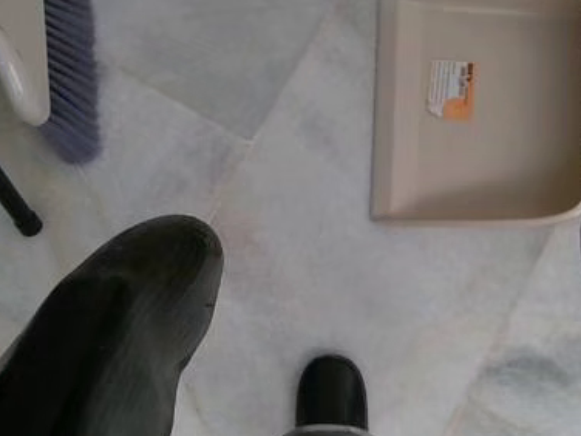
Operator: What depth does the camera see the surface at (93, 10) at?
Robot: 71.7 cm
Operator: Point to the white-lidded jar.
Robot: not visible
